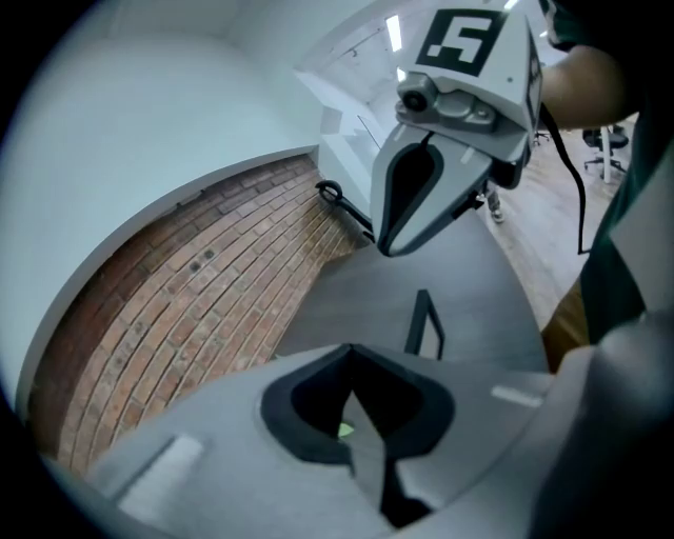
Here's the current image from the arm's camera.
Q: Any idea how far the surface at (321, 317) is from the surface at (233, 195) in cm? No need to be exact.
A: around 69 cm
Q: What's the additional depth of the surface at (266, 343) compared with the surface at (214, 362) in cm? No need to be exact.
A: around 17 cm
Q: Can you measure the surface at (342, 168) to the surface at (436, 341) in cm? No need to be exact.
A: around 128 cm
Q: the surface at (321, 317) vs the surface at (342, 168), which is further away
A: the surface at (342, 168)
Q: which is nearer, the surface at (436, 341) or the surface at (212, 223)
A: the surface at (436, 341)
